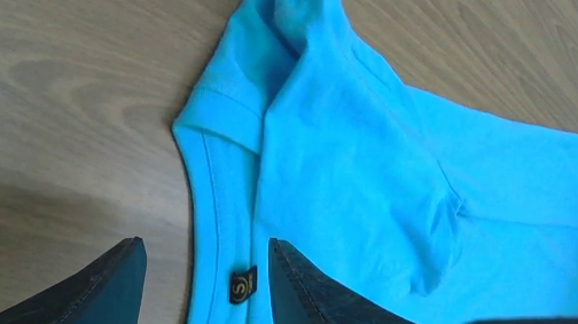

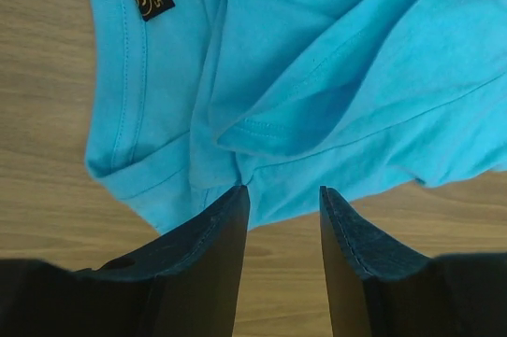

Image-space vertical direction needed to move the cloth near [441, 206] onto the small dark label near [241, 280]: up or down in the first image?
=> down
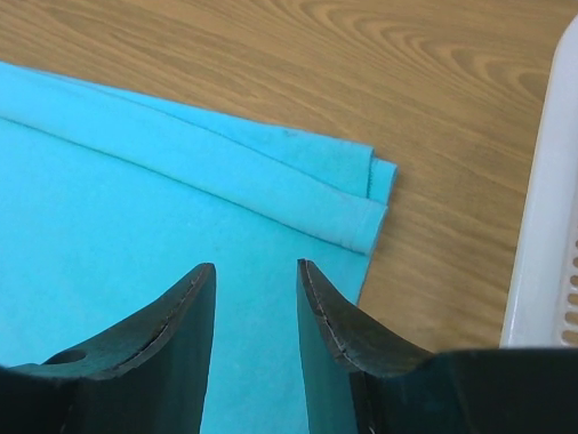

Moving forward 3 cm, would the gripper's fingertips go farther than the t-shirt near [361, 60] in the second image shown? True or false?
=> false
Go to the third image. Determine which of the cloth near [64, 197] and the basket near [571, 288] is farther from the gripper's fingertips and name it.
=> the cloth
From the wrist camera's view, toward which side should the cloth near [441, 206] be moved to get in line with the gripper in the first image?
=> left
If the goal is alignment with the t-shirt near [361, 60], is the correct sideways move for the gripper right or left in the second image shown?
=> right
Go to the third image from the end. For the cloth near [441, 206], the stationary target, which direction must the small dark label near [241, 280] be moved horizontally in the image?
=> right
